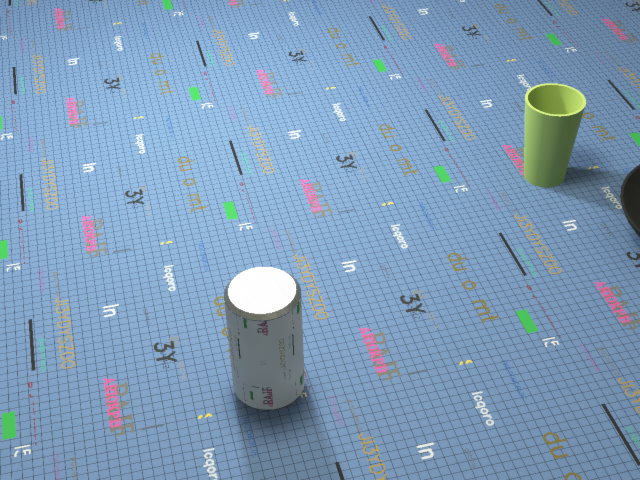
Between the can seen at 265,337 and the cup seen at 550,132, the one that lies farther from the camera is the cup.
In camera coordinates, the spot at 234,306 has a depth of 88.2 centimeters.
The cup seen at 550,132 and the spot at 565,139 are 2.1 centimeters apart.
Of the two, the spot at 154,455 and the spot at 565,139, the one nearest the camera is the spot at 154,455.
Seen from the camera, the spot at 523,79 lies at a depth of 136.9 centimeters.
